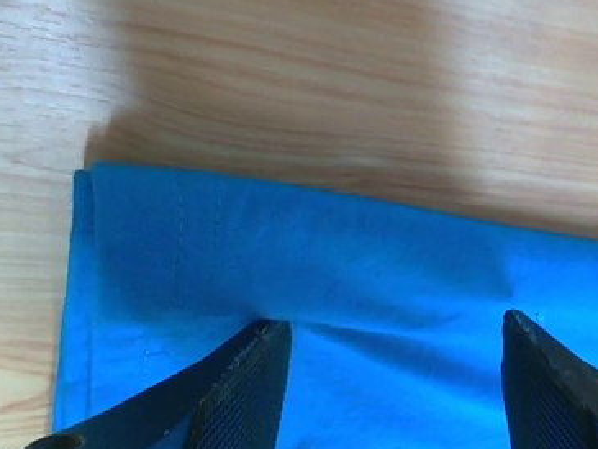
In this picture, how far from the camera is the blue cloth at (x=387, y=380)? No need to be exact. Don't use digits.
seven inches
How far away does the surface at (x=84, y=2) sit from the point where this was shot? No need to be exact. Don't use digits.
four inches
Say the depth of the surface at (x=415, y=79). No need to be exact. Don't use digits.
five inches
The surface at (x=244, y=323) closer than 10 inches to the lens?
yes
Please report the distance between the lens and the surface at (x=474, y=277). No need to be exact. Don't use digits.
six inches
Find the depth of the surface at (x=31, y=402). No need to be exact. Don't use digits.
six inches
